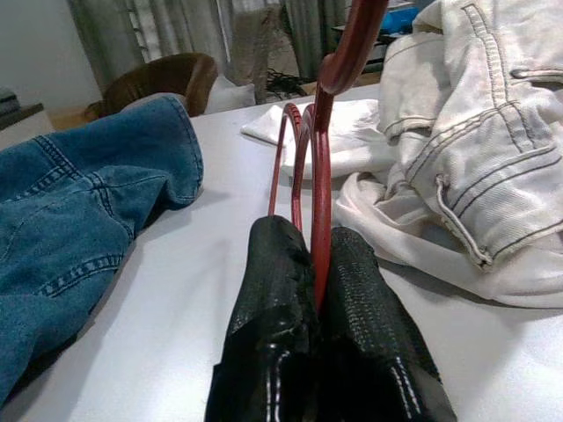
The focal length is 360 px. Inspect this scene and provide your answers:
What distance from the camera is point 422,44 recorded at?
0.315m

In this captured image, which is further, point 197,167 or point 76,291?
point 197,167

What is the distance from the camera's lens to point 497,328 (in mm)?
180

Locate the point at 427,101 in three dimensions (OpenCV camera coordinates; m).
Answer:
(0.103, -0.076, 0.251)

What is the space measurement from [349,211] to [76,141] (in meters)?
0.261

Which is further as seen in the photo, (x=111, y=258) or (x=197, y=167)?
(x=197, y=167)

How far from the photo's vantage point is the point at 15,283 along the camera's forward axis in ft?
0.787

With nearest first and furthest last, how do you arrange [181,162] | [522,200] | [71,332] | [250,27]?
[522,200], [71,332], [181,162], [250,27]

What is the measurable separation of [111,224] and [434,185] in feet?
0.755

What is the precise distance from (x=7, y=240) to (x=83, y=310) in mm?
101

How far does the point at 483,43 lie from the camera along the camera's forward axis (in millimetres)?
220

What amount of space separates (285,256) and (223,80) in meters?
1.523

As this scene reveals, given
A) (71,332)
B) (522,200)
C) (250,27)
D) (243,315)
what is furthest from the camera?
(250,27)

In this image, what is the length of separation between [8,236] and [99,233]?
0.227 ft

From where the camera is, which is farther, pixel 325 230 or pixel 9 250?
pixel 9 250

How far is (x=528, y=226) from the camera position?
5.94 inches

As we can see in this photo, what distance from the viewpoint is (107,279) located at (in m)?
0.244

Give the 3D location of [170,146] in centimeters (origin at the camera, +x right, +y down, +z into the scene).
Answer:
(-11.2, -6.2, 35.8)

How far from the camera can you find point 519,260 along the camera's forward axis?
17.8 cm

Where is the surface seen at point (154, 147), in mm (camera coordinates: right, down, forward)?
(-126, -61, 352)

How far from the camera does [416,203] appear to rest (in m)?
0.237

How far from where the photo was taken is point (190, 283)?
0.256 meters

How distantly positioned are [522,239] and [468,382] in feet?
0.225
